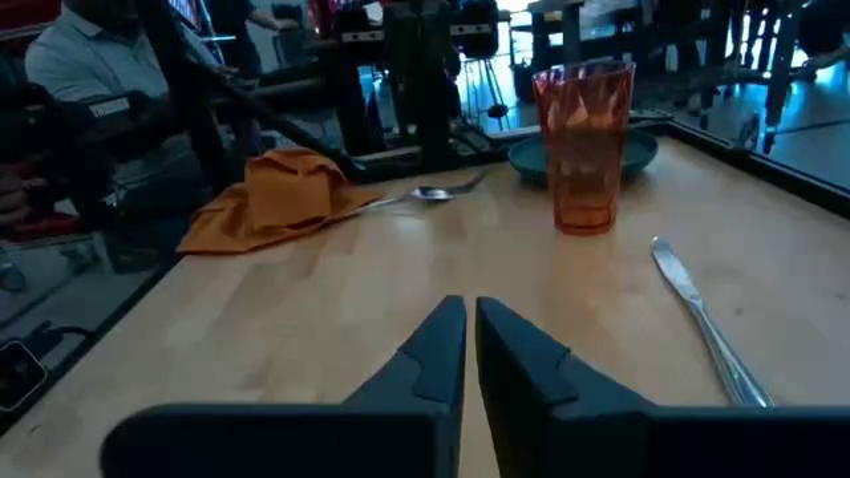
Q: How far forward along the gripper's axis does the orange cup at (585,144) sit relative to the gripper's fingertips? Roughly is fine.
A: The orange cup at (585,144) is 0.32 m ahead.
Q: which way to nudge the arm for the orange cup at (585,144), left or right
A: Confirmed: right.
